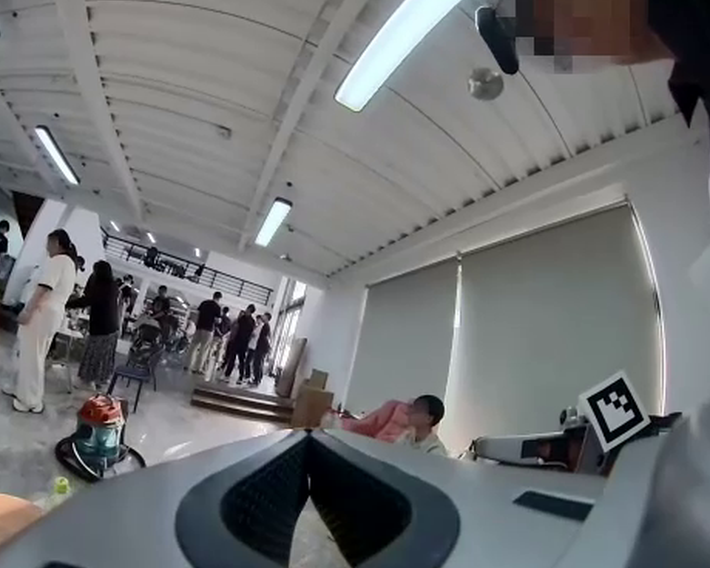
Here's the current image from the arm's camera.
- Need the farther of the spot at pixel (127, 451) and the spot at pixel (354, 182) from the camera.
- the spot at pixel (354, 182)
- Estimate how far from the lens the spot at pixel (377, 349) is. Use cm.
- about 324 centimeters
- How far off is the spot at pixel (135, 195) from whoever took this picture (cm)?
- about 249 centimeters
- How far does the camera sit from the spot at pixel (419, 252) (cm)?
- about 307 centimeters
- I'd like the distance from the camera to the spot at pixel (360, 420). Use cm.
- about 217 centimeters
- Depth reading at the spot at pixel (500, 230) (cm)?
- about 222 centimeters
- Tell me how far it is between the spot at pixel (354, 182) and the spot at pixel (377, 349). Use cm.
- about 216 centimeters
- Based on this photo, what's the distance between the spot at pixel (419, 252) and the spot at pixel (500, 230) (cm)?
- about 106 centimeters
